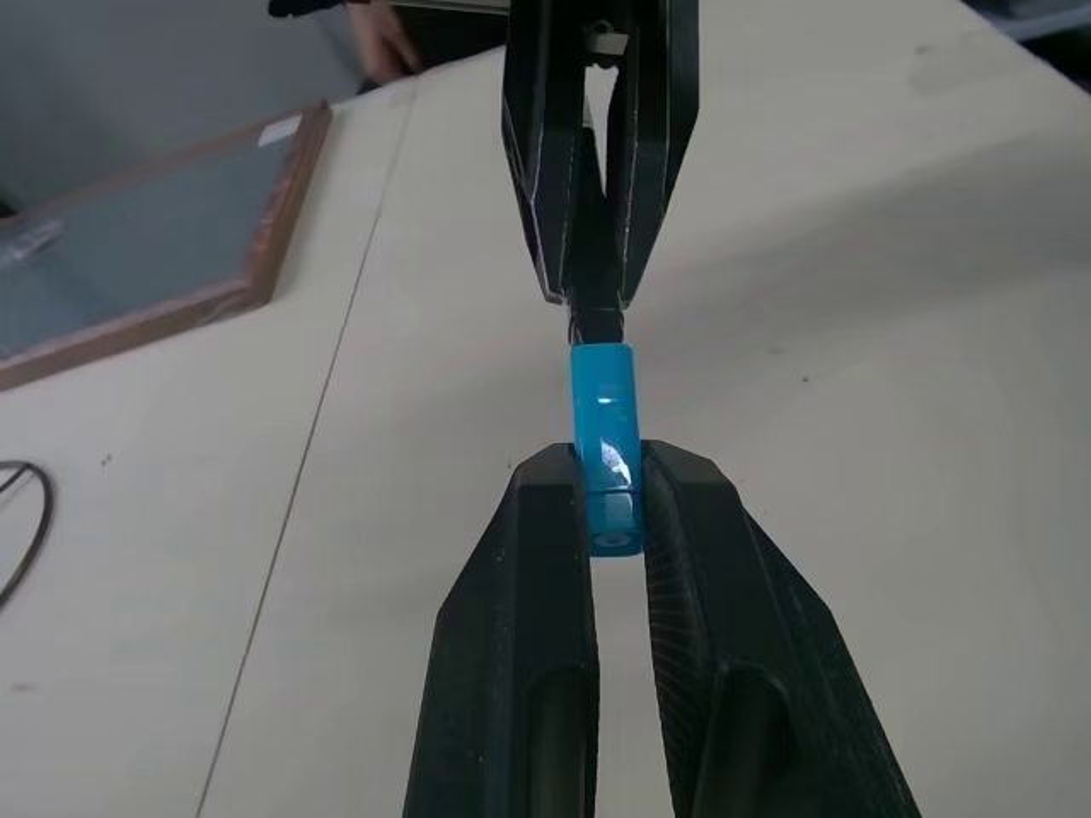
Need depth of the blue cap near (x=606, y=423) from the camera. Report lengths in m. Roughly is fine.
The camera sees the blue cap near (x=606, y=423) at a depth of 0.10 m.
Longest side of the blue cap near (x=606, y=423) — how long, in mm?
End to end, the blue cap near (x=606, y=423) spans about 32 mm.
